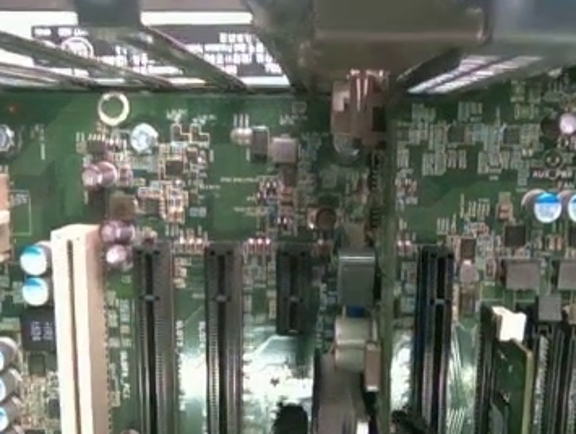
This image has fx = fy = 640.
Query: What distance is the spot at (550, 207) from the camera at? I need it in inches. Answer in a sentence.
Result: In this image, the depth of the spot at (550, 207) is roughly 6.9 in.
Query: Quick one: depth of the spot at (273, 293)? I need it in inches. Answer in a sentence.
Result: The distance between the lens and the spot at (273, 293) is 7.5 in.
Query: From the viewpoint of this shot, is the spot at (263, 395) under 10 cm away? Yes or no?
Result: No
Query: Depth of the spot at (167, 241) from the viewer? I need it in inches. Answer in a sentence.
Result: From where the picture was taken, the spot at (167, 241) is about 7.4 in away.
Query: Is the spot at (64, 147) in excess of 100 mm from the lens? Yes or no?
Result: Yes
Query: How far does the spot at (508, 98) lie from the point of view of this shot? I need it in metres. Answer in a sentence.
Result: The spot at (508, 98) sits 0.178 m from the camera.
